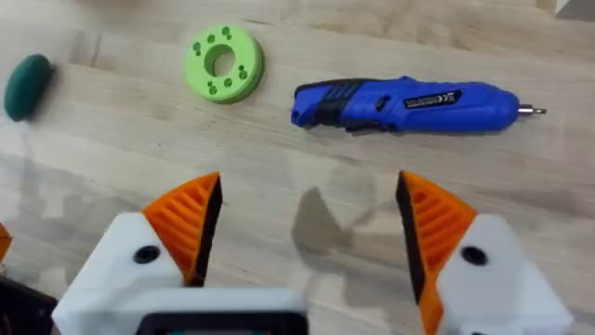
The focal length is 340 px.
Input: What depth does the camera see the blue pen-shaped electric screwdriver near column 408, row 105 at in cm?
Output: 30cm
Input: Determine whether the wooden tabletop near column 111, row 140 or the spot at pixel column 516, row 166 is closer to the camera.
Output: the spot at pixel column 516, row 166
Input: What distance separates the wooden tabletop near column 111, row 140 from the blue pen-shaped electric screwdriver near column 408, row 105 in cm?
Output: 36cm
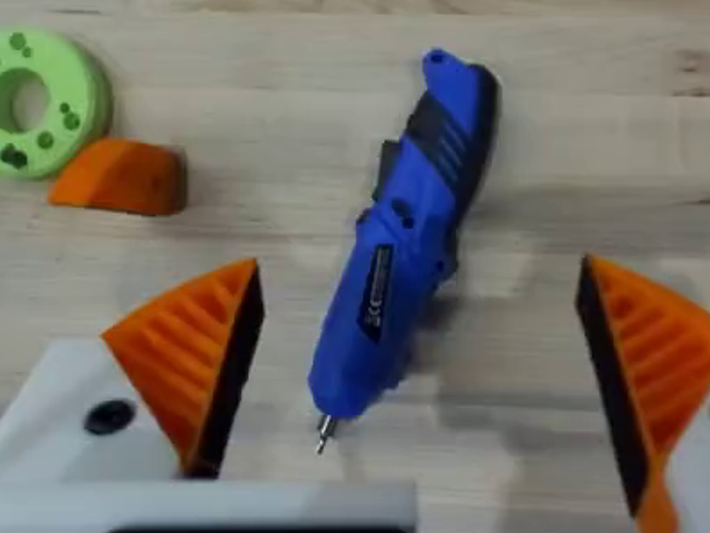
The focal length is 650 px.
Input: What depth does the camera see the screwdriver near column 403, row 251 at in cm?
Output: 34cm
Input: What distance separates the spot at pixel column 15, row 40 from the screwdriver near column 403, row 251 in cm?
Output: 26cm
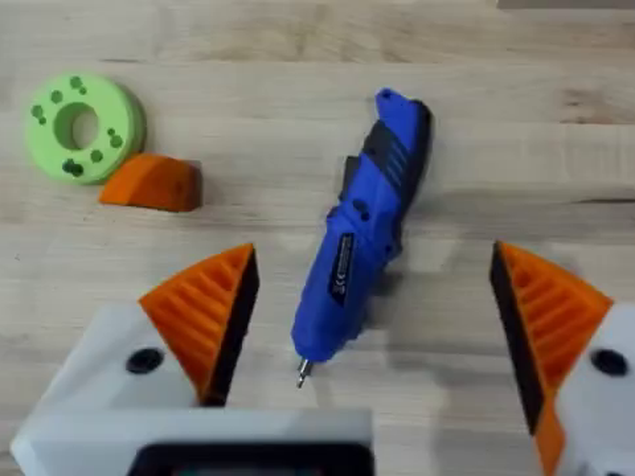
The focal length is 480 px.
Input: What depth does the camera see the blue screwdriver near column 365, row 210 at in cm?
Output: 34cm
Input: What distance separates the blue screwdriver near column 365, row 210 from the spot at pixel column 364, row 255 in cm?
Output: 3cm
